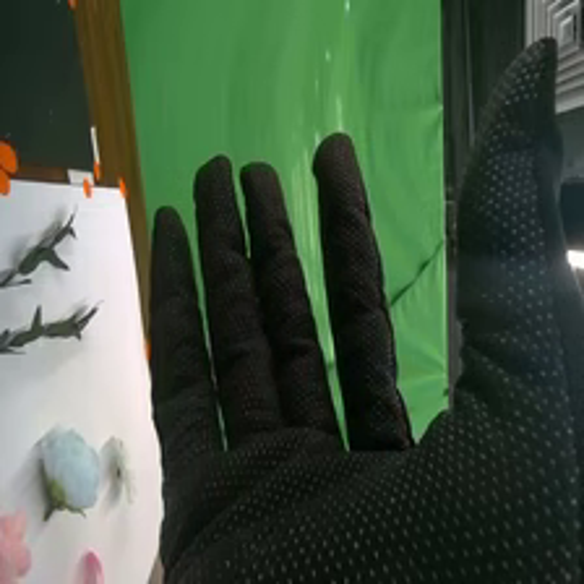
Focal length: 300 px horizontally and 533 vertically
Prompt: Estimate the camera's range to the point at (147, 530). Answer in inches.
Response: 16.2

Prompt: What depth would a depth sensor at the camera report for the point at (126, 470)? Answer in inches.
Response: 14.6

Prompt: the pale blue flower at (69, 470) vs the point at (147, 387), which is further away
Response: point at (147, 387)

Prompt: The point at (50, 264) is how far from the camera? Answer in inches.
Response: 10.8

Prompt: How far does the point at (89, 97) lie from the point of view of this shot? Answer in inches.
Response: 14.2

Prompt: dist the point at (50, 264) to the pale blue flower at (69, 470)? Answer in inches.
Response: 4.3

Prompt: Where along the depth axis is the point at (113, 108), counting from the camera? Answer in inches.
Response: 16.4

